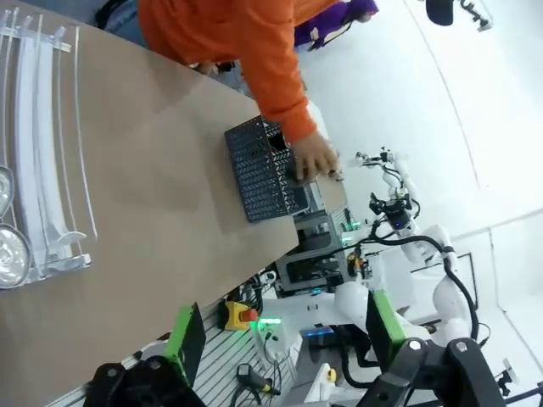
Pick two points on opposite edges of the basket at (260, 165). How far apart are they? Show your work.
Actual span: about 28.5 cm
Edge pixels: (251, 120), (279, 216)
Span in pixels = sqrt((279 - 251)^2 + (216 - 120)^2) = 100 px
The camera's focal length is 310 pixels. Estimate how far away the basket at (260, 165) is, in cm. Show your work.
Distance = focal length * actual span / span in pixels = 310 * 28.5 / 100 = 88.3 cm
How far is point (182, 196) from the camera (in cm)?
62.6
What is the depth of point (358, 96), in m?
4.16
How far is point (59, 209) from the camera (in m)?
0.35
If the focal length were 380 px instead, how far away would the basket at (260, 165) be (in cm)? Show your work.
Distance = focal length * actual span / span in pixels = 380 * 28.5 / 100 = 108.3 cm
